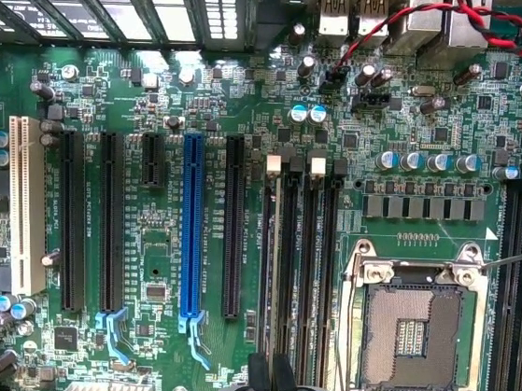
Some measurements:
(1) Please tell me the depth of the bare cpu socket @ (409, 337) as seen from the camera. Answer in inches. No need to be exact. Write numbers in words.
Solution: Eight inches.
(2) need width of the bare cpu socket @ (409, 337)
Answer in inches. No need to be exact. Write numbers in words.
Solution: Two inches.
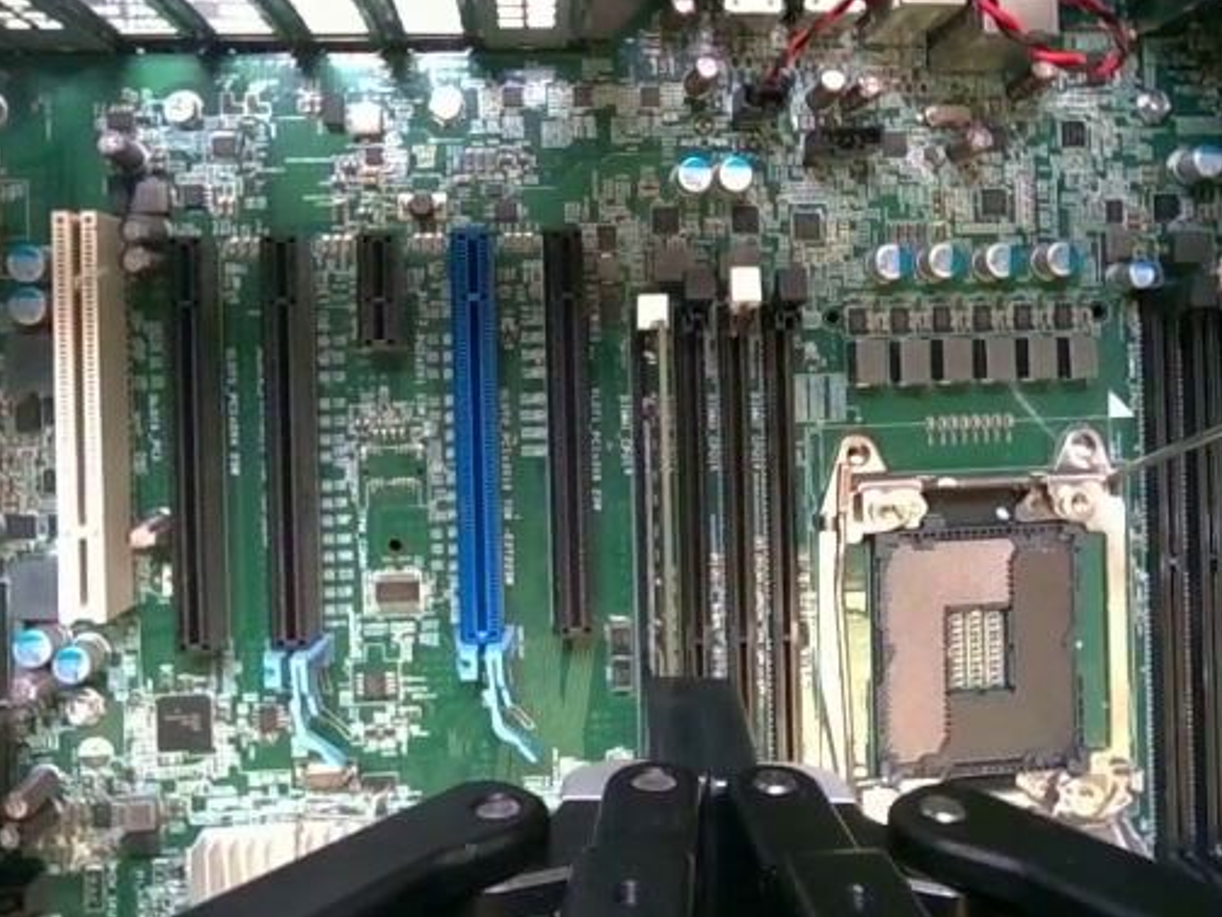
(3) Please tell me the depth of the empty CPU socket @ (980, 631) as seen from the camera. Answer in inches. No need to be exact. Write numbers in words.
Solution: Nine inches.
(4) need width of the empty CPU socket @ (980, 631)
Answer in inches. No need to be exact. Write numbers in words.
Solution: Two inches.
